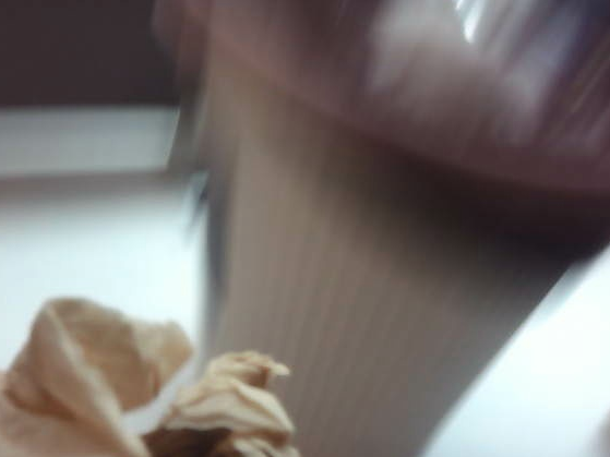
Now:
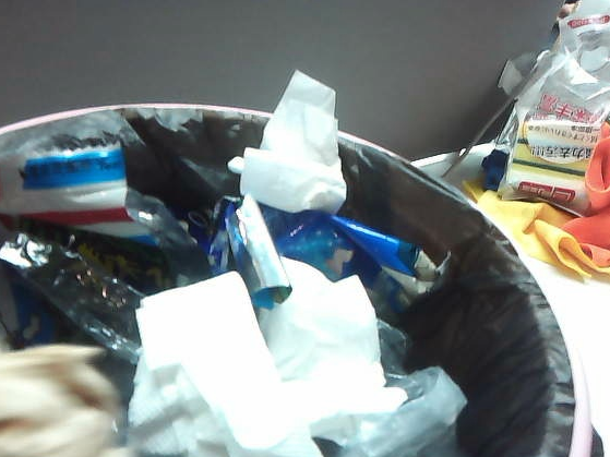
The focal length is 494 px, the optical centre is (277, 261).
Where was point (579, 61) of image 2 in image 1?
out of view
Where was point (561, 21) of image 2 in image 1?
out of view
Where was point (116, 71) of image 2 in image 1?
out of view
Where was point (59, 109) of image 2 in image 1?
out of view
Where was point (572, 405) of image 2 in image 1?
out of view
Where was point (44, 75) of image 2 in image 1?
out of view
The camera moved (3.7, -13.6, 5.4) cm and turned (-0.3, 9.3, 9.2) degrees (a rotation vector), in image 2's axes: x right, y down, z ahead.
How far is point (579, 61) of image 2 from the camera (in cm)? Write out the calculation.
Match in image 1: out of view, so can't triangulate
Estimated depth ≈ 68.9 cm
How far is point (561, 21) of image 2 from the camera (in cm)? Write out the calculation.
Match in image 1: out of view, so can't triangulate
Estimated depth ≈ 71.1 cm
